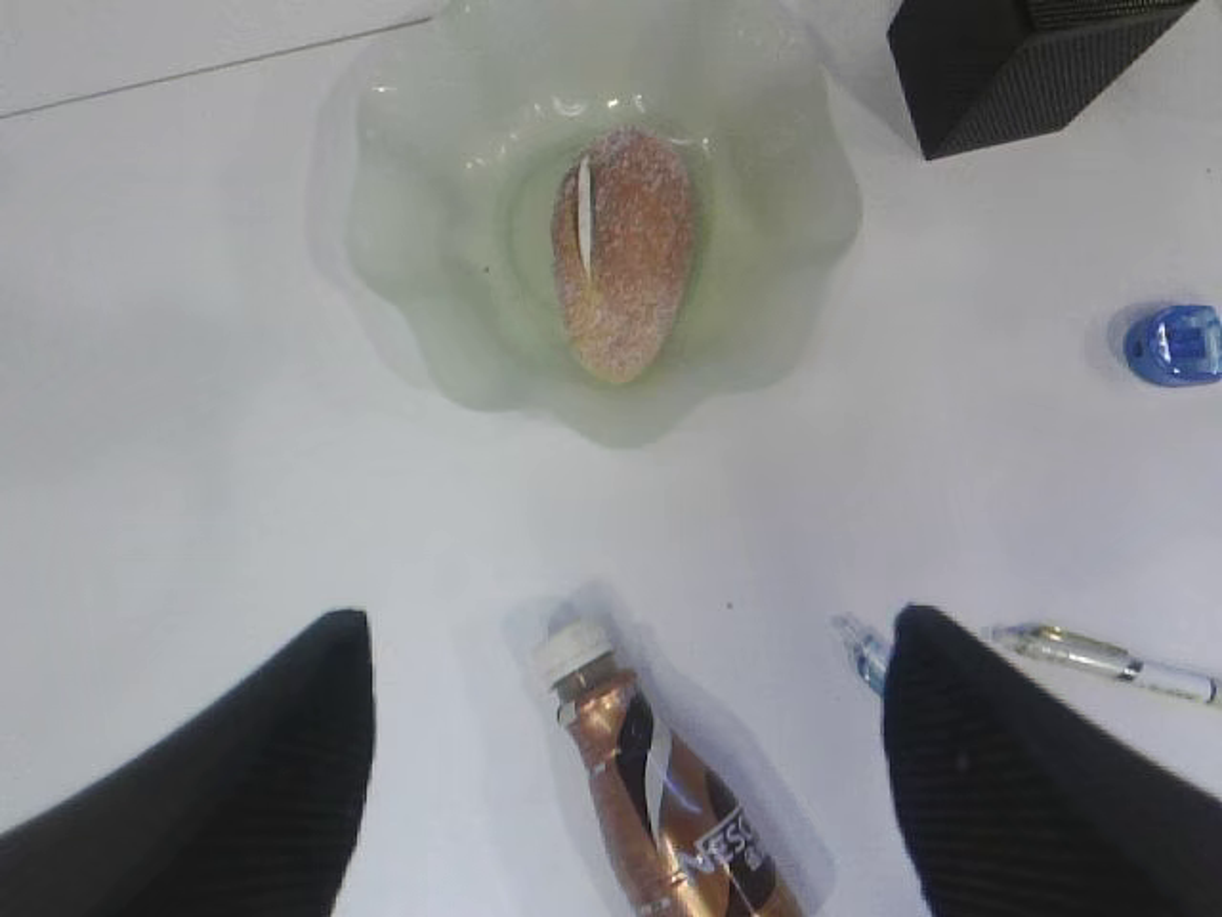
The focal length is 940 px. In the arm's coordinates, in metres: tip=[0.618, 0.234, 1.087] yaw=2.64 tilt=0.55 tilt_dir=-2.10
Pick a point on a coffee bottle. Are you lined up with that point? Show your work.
Coffee bottle: at (659, 791)
Spot straight below the gripper: (608, 618)
Offset right in the image ≈ 0.020 m
Offset up in the image ≈ -0.064 m
Image right, in the arm's axes = (cos(yaw), sin(yaw)) = (cos(2.64), sin(2.64)) = (-0.877, 0.481)
Image up, in the arm's axes = (-sin(yaw), cos(yaw)) = (-0.481, -0.877)
Move = offset right × image right + offset up × image up = 0.020 × (-0.877, 0.481) + (-0.064) × (-0.481, -0.877) = (0.013, 0.066) m
Goal = tip + move = (0.618, 0.234) + (0.013, 0.066) = (0.631, 0.300) m
Length of the move = √(0.013² + 0.066²) = 0.067 m
Lined up (within 0.02 m)? 0.067 ≥ 0.02, so no
